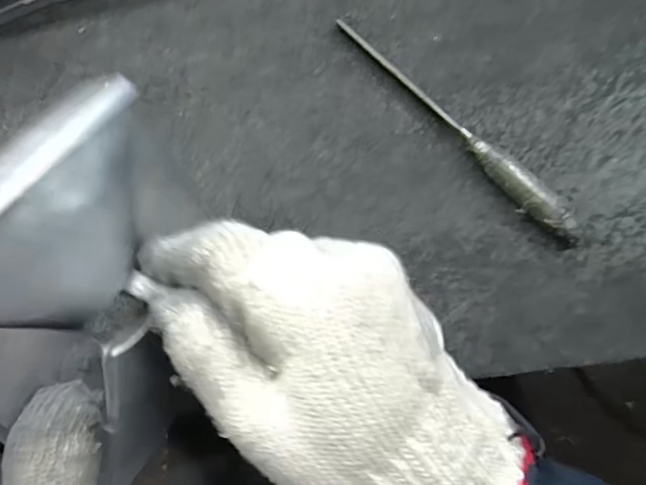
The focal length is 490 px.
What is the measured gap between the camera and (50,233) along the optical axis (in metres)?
0.160

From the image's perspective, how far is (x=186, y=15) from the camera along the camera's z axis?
1.022 feet

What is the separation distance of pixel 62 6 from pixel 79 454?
28.9 cm

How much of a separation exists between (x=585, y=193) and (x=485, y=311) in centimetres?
8.3

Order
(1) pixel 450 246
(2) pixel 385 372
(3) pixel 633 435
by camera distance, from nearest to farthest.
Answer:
1. (2) pixel 385 372
2. (1) pixel 450 246
3. (3) pixel 633 435

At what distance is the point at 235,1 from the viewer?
312 mm

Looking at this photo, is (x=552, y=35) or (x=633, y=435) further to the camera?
(x=633, y=435)

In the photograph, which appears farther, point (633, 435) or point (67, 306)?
point (633, 435)

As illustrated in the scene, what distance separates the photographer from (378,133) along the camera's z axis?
0.303 m

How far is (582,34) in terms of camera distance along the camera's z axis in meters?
0.310

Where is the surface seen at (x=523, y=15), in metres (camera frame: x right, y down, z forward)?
(0.108, -0.125, 0.311)

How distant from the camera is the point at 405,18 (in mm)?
311

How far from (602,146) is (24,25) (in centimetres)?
35.7

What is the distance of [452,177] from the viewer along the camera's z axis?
0.981ft

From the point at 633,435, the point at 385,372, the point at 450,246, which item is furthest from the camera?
the point at 633,435

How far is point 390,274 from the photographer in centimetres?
16.6

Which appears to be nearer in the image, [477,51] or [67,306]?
[67,306]

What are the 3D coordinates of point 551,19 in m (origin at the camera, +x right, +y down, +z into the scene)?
(0.122, -0.122, 0.311)

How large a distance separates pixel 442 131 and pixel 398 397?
189mm

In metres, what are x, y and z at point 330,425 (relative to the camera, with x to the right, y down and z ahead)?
(0.001, 0.056, 0.147)

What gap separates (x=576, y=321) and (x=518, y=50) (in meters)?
0.155

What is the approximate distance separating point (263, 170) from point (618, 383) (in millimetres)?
1030

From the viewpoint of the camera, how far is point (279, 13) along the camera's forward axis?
0.311m
